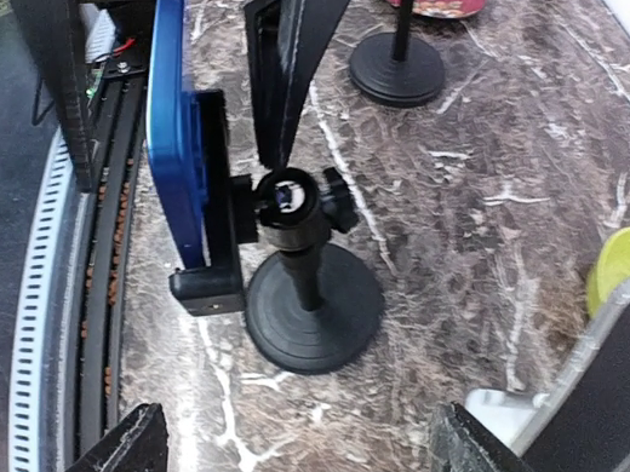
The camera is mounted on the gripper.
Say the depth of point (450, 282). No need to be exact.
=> About 0.35 m.
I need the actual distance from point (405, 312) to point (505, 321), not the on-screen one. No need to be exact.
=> About 0.09 m.
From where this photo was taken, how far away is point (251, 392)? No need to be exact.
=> About 0.32 m.
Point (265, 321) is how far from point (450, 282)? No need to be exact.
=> About 0.16 m.
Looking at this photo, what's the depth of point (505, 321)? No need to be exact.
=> About 0.33 m.
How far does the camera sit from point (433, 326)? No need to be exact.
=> About 0.33 m.
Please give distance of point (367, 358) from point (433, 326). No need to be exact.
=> About 0.06 m.
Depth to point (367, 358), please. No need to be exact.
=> About 0.32 m.
